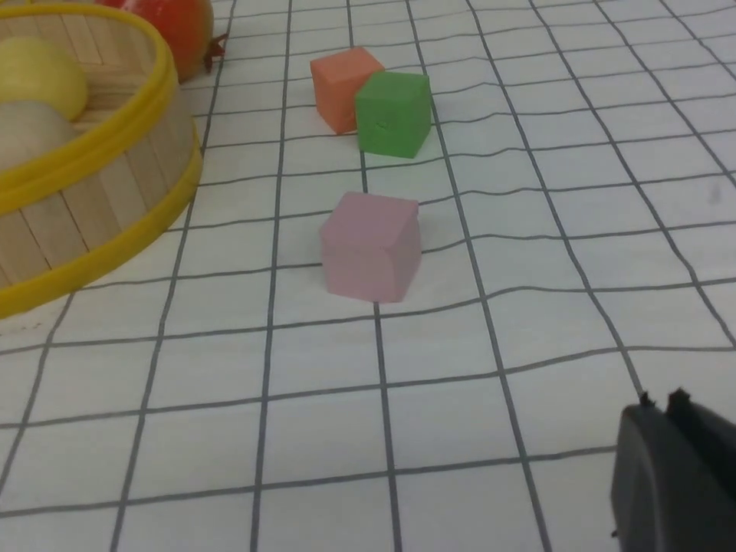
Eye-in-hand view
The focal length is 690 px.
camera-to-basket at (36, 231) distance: 32.4cm
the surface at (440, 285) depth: 33.1cm
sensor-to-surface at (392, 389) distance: 28.9cm
